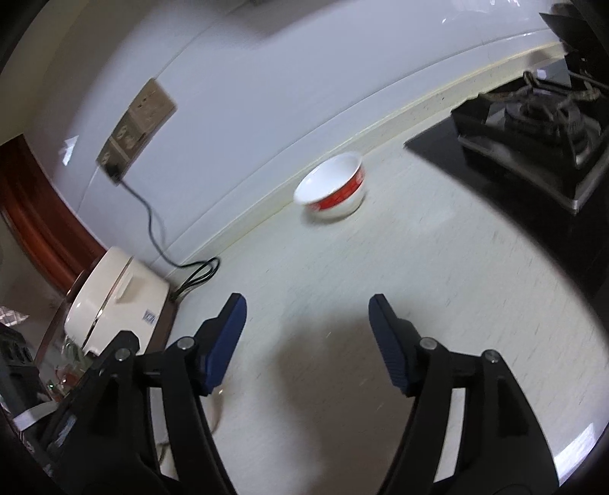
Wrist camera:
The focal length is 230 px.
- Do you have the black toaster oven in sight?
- no
- Which is closer: pixel (147, 190), the wall socket at (141, 118)?
- the wall socket at (141, 118)
- How far back from the lens is the white lidded appliance? Round it.
- about 31 centimetres
